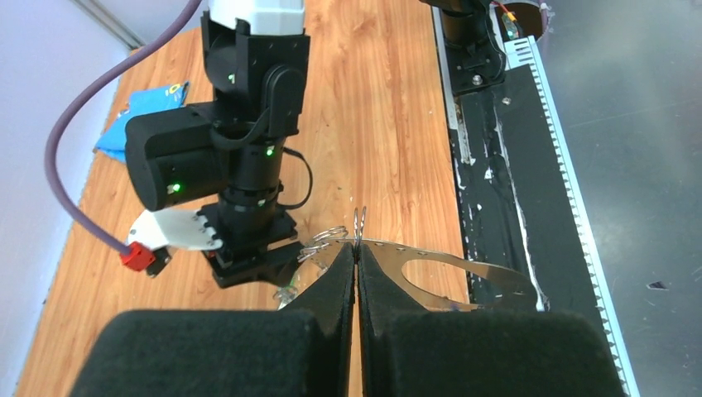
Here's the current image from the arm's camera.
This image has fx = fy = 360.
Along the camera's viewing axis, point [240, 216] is 13 inches out.
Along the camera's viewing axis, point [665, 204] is 14 inches out.
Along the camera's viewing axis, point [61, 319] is 23 inches out.
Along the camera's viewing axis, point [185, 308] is 20 inches out.
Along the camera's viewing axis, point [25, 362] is 23 inches out.
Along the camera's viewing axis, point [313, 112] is 23 inches out.
